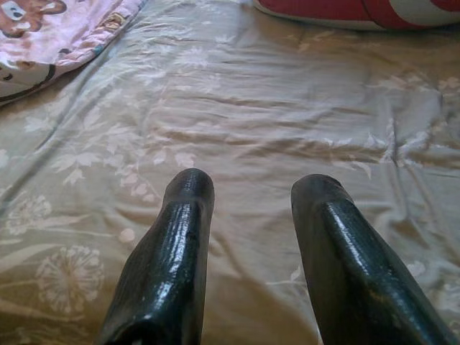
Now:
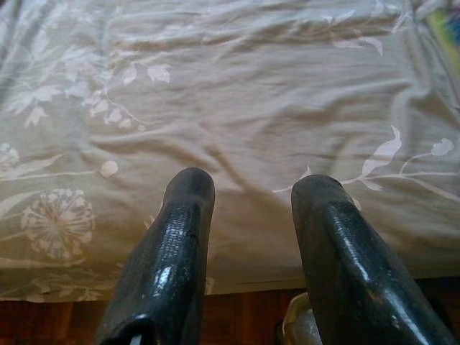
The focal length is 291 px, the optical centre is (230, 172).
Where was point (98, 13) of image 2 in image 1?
[145, 101]
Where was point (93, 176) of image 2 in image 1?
[111, 239]
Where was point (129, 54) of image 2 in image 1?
[163, 140]
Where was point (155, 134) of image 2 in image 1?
hidden
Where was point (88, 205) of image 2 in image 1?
[100, 265]
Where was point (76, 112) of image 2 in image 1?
[108, 180]
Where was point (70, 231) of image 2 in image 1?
[79, 287]
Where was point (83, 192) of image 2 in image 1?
[99, 253]
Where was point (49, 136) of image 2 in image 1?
[81, 197]
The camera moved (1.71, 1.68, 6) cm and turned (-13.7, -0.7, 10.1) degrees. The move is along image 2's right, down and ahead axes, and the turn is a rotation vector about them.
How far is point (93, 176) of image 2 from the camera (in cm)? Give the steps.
Same point in image 1: (111, 239)
Lens distortion: small
Corrected for the turn = (111, 239) rotated by (13.7, 0.7, -10.1) degrees = (126, 187)
Parallax in x = 126 - 93 = 33 px
Pixels from centre = 126 - 230 = -104 px
Depth = (focal length * move right - pixels from centre * move ahead) / parallax = (291 * 1.71 - (-104) * 6) / 33 = (497.61 - (-624)) / 33 = 1121.61 / 33 = 34.0 cm
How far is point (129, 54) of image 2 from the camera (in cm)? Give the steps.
Same point in image 1: (163, 140)
Lens distortion: small
Corrected for the turn = (163, 140) rotated by (13.7, 0.7, -10.1) degrees = (152, 80)
Parallax in y = 80 - 54 = 26 px
Pixels from centre = 80 - 172 = -92 px
Depth = (focal length * move down - pixels from centre * move ahead) / parallax = (291 * 1.68 - (-92) * 6) / 26 = (488.88 - (-552)) / 26 = 1040.88 / 26 = 40.0 cm
